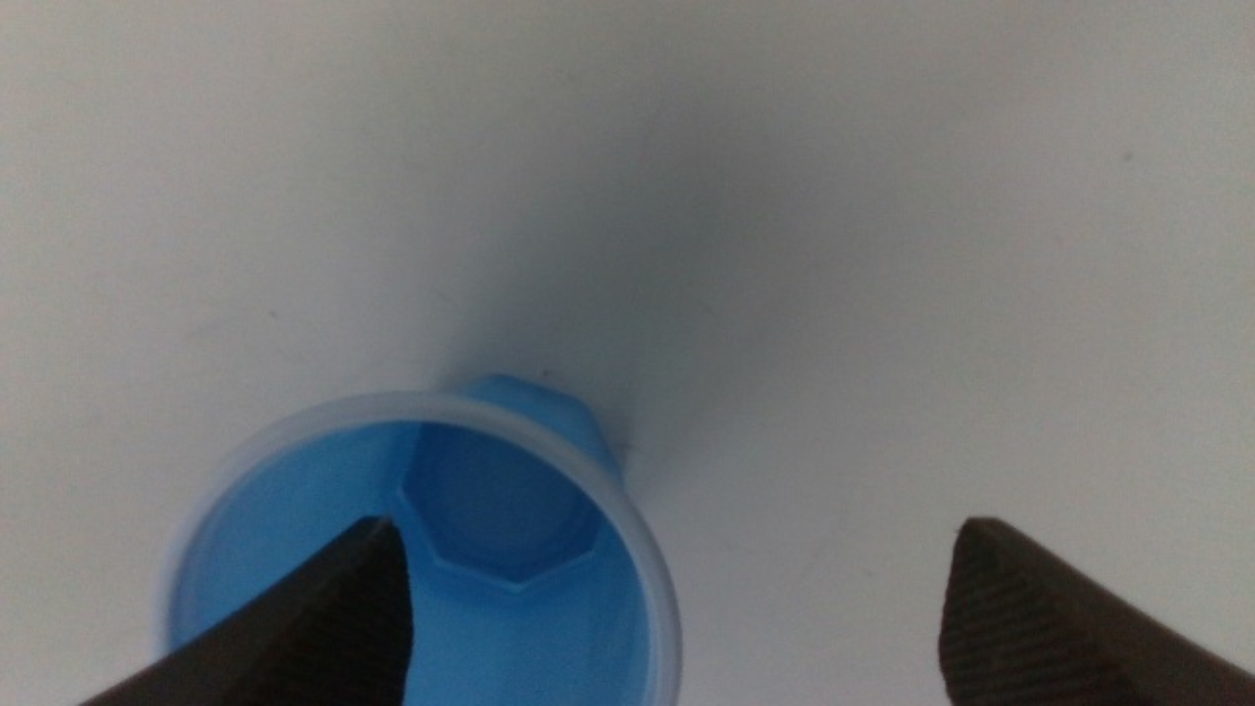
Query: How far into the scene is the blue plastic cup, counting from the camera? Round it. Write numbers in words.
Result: Twenty centimetres.
